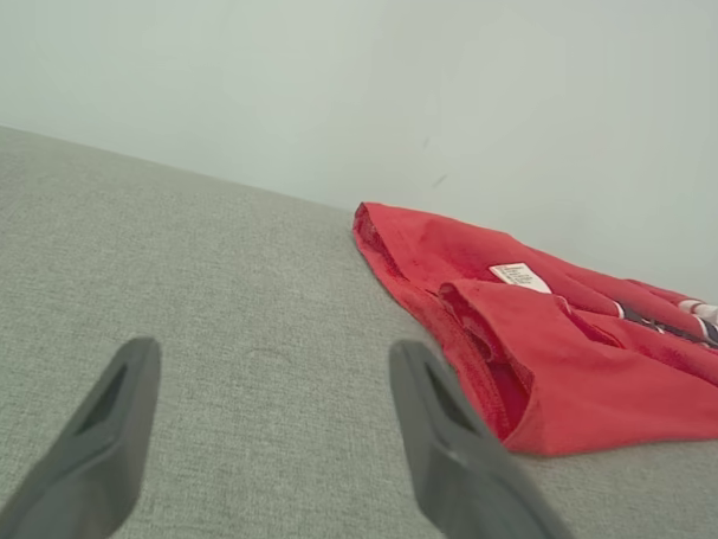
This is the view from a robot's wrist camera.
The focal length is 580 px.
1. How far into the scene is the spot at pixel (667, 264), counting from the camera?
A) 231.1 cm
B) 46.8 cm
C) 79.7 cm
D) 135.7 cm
C
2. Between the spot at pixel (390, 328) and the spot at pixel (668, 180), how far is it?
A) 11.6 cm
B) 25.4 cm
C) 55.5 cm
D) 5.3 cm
C
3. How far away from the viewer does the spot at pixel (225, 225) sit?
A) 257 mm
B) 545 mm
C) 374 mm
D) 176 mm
C
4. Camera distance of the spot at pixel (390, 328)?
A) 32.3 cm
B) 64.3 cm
A
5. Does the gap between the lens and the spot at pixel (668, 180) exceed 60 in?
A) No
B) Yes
A
